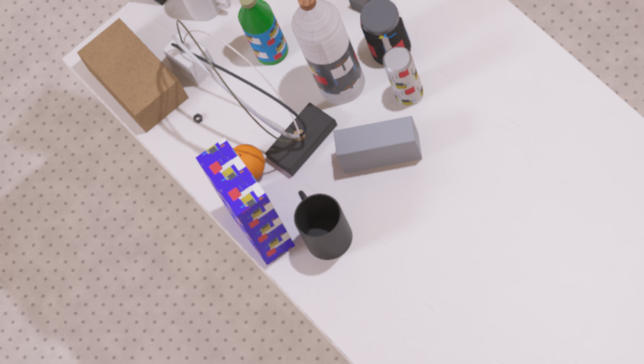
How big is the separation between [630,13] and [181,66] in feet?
4.340

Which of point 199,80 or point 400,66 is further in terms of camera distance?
point 199,80

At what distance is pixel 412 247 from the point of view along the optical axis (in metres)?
3.380

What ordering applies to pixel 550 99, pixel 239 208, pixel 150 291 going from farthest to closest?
pixel 150 291, pixel 550 99, pixel 239 208

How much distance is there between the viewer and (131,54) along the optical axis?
141.33 inches

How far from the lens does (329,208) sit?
11.152 feet

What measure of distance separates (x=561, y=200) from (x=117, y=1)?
1.757 m

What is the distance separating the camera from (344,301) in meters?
3.363

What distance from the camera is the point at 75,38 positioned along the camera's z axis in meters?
4.745

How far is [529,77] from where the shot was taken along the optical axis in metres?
3.476

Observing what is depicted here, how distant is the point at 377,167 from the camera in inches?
136.30

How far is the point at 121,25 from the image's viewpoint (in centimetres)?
362.3

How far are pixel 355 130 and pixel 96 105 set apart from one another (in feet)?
4.516

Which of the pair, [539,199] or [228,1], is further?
[228,1]

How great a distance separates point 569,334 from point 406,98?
0.541 m

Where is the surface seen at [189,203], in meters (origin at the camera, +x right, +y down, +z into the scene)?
(-0.311, 0.051, 4.478)

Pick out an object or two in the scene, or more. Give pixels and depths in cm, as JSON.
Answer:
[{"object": "can", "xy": [402, 76], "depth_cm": 340.1}, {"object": "bottle", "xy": [263, 32], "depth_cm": 349.3}]

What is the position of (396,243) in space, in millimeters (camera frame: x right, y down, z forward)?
(133, 109, 3390)
